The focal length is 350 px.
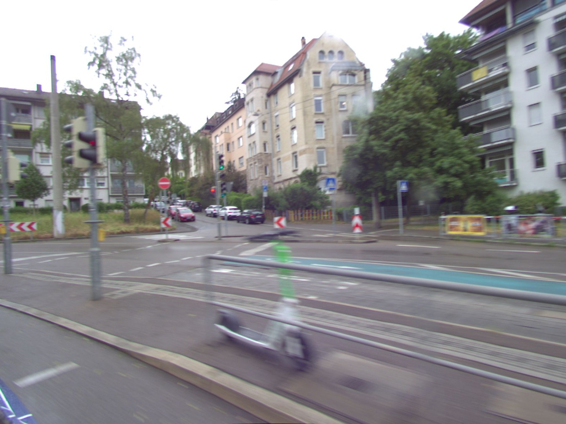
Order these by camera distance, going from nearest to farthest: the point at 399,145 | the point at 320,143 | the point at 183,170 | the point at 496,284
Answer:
the point at 496,284 < the point at 399,145 < the point at 183,170 < the point at 320,143

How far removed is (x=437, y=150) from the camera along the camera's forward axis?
2311 centimetres

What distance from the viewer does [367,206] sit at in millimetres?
43861

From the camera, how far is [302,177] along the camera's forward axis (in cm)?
4332

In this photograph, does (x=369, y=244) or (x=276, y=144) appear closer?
(x=369, y=244)

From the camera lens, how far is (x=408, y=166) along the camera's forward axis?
82.8 feet

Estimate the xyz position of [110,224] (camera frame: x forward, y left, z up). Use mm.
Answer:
(31925, 15789, -1114)

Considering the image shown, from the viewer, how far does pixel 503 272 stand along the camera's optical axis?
8280mm

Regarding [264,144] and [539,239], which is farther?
[264,144]

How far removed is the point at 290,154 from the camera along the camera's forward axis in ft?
152

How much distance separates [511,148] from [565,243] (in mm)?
18038

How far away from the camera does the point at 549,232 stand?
13534 mm

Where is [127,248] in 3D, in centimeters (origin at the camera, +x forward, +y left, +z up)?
(1582, 703, -162)

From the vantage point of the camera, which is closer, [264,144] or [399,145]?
[399,145]

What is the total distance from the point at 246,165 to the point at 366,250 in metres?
47.7

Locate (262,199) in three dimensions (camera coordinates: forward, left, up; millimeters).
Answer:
(42185, 2504, 1446)

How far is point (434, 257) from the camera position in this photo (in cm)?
1110

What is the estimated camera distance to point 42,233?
2301 cm

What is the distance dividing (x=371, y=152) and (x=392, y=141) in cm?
142

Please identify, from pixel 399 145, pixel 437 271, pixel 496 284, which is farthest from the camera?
pixel 399 145

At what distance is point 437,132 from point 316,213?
47.8 feet

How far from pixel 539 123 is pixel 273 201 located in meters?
23.9

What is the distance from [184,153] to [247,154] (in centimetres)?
2319
